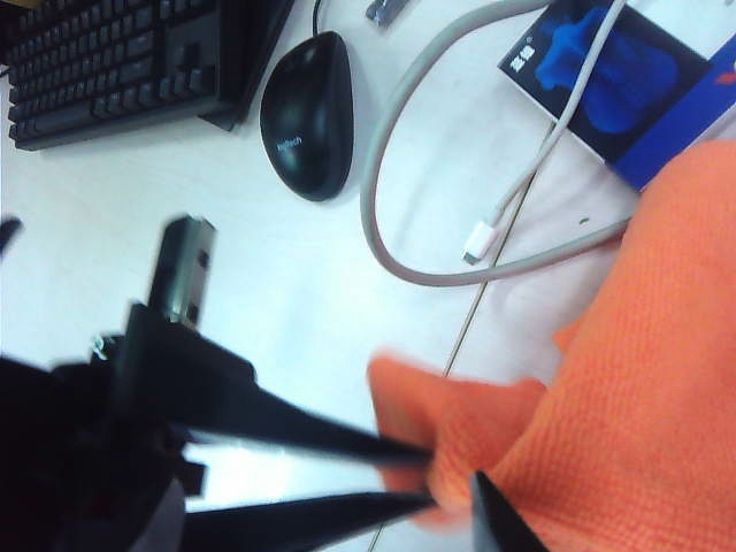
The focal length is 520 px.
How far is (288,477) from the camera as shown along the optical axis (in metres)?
0.348

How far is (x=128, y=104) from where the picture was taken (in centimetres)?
42.0

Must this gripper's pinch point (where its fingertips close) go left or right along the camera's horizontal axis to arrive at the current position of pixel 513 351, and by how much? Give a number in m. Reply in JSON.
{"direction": "right", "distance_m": 0.080}

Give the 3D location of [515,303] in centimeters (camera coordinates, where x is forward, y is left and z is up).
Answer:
(27.2, -7.3, -1.5)

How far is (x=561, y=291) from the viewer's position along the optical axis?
0.849ft

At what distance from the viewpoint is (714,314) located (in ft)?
0.592

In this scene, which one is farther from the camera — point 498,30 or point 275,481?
point 275,481

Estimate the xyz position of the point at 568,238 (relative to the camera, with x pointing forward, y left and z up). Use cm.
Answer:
(26.0, -9.6, 1.8)

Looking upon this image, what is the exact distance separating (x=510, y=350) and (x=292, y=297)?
6.19 inches

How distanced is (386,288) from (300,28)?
0.678 ft

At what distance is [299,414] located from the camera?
0.135 meters

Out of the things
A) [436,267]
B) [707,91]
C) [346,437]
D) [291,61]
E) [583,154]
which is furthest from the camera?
[291,61]

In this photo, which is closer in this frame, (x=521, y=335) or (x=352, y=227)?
(x=521, y=335)

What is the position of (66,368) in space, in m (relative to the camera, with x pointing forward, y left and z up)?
(0.155, 0.091, -0.028)

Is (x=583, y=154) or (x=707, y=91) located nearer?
(x=707, y=91)

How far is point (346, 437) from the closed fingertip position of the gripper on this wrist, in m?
0.036

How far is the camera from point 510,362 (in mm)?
270

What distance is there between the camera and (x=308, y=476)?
338 millimetres

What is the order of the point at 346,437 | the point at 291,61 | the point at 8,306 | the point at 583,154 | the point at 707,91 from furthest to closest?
the point at 8,306 > the point at 291,61 > the point at 583,154 > the point at 707,91 > the point at 346,437

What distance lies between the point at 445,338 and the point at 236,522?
0.183m

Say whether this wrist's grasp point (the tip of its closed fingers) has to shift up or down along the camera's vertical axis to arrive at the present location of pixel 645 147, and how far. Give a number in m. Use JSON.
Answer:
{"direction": "up", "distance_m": 0.091}

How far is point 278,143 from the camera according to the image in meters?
0.331

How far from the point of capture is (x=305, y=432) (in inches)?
5.20

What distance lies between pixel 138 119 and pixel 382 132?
0.309 meters

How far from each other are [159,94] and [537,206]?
0.299 m

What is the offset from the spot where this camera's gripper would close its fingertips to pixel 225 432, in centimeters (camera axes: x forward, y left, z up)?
(4.0, 3.0, -0.4)

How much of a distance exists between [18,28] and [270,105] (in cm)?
37.8
